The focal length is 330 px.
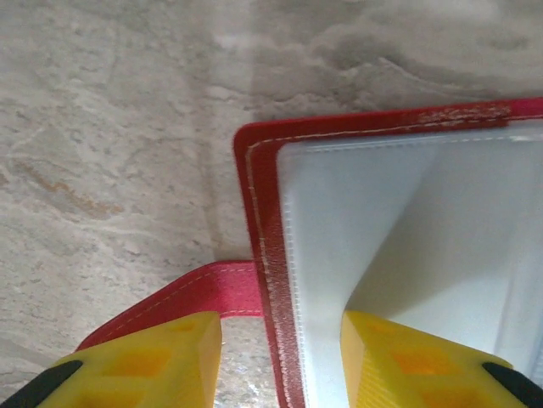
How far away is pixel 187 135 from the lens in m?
0.085

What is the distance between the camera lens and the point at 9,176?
0.103 m

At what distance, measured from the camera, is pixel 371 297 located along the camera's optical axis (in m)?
0.091

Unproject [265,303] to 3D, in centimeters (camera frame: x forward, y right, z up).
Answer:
(9.8, -0.3, -2.9)

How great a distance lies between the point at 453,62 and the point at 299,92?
0.032m

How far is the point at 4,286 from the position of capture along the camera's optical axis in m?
0.129

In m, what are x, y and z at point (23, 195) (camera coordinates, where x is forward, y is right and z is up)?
(0.105, -0.081, 0.003)

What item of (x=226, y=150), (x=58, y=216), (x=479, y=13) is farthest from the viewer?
(x=58, y=216)

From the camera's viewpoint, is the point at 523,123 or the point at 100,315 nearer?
the point at 523,123

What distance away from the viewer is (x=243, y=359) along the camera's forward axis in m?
0.121

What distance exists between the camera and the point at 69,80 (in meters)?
0.084

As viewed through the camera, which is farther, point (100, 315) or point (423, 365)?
point (100, 315)

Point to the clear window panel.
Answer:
(339, 221)

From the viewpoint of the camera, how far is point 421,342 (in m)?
0.070

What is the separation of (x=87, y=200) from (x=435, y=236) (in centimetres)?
9.9

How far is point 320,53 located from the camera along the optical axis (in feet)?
0.231
